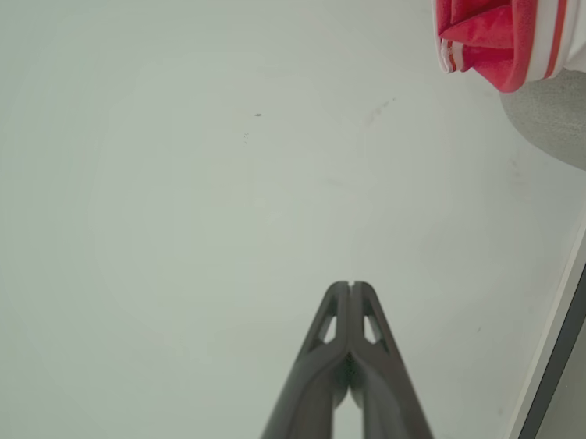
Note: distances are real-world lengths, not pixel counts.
Going straight from the spot at (264, 223) to the spot at (25, 330) covers 0.47 m.
The spot at (25, 330) sits 0.70 m from the camera.
Between the spot at (38, 98) and the spot at (135, 316), the one that lies farther from the camera is the spot at (135, 316).
